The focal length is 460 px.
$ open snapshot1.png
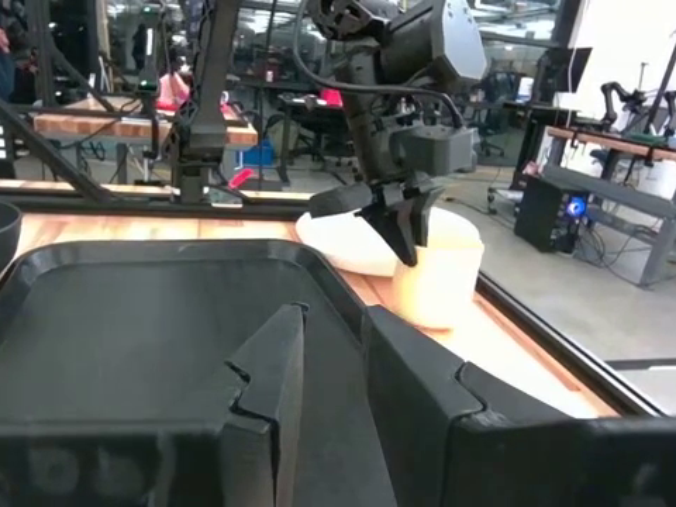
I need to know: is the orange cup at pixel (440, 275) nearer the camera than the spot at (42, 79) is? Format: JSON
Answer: {"result": true}
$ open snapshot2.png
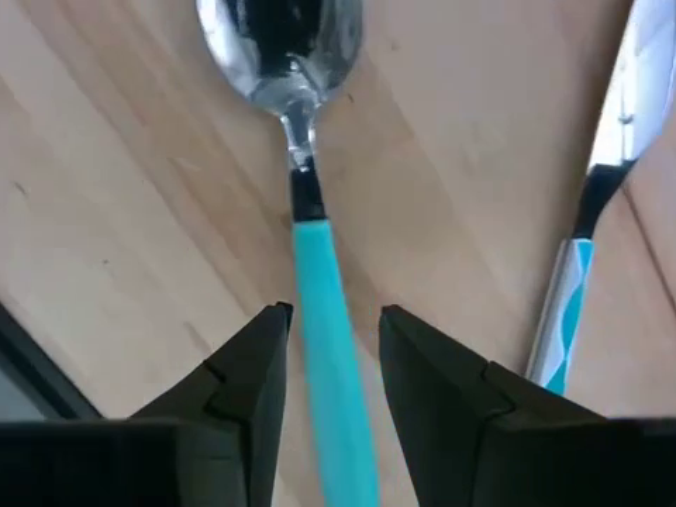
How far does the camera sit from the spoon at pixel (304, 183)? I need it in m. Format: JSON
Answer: {"result_m": 0.12}
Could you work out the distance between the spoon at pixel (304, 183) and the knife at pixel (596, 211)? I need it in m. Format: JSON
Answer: {"result_m": 0.08}
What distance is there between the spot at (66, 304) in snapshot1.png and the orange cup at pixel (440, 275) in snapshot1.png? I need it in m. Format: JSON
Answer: {"result_m": 0.37}
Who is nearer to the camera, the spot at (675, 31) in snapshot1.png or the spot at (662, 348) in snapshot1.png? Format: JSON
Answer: {"result": "spot at (662, 348) in snapshot1.png"}
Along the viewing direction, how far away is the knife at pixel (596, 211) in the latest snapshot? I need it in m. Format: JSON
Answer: {"result_m": 0.13}
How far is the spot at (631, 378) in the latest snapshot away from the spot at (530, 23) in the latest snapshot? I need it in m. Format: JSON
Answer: {"result_m": 0.11}
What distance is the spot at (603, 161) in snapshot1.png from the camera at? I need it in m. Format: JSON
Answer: {"result_m": 3.27}
